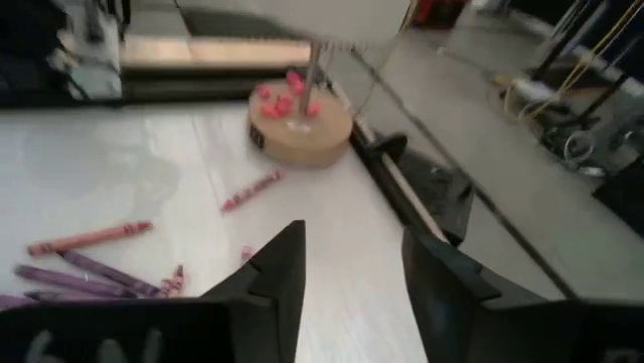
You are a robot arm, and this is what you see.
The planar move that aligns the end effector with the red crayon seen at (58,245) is 23.8 centimeters to the left and 9.2 centimeters down.
